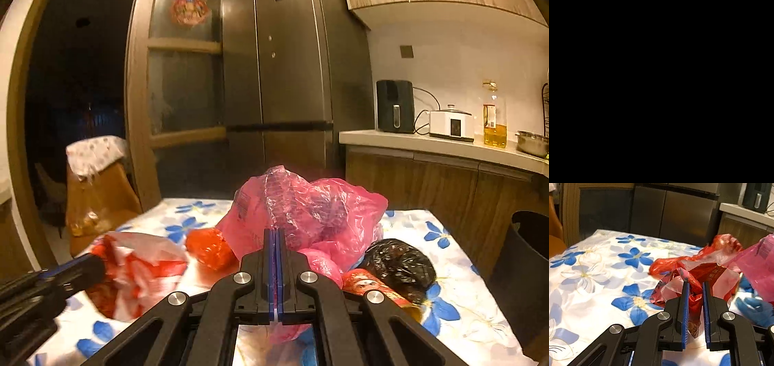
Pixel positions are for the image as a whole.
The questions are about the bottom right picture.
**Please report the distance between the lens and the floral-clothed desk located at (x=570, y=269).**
That's 30.0 cm.

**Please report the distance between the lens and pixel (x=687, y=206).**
That's 90.9 cm.

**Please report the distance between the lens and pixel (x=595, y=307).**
That's 23.2 cm.

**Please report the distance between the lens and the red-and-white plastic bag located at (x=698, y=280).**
That's 13.7 cm.

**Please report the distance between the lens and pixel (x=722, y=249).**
That's 26.6 cm.

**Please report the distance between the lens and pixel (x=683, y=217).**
That's 95.7 cm.

